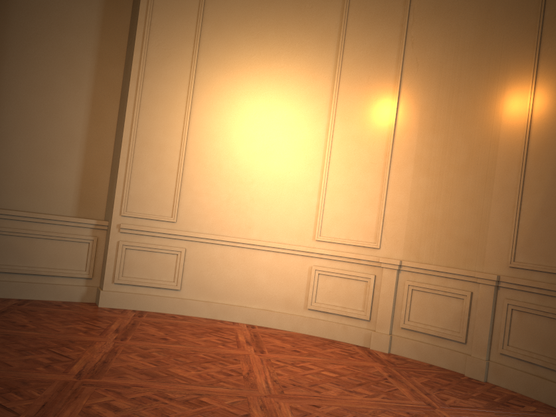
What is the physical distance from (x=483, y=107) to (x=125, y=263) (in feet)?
12.8

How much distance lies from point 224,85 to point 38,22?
2065 mm

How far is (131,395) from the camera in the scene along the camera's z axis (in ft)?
11.1

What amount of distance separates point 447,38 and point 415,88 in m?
0.54

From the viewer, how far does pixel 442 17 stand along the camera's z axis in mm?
5570

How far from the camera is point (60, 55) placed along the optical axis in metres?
6.51

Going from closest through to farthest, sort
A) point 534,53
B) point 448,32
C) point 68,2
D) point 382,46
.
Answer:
point 534,53 → point 448,32 → point 382,46 → point 68,2

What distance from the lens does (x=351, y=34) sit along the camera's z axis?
20.0ft

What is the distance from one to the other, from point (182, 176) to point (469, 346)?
3379 millimetres

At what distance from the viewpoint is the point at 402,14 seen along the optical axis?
584 cm

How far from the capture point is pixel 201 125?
6.38 metres

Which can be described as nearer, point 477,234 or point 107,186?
point 477,234

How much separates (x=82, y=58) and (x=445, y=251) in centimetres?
438

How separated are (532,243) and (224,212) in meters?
3.13

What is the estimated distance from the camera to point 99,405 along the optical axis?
3.15 metres

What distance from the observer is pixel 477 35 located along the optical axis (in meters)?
5.29

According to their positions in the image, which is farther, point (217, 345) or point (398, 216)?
point (398, 216)

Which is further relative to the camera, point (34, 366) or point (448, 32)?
point (448, 32)

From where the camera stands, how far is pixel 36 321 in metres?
5.13

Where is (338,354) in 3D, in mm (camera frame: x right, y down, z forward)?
(535, 1296, 5161)

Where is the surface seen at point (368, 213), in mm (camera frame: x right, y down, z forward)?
(900, 50, 5829)

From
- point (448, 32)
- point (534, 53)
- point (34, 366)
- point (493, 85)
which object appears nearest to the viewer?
point (34, 366)

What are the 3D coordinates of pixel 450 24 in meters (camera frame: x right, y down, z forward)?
(1.62, -1.73, 5.51)
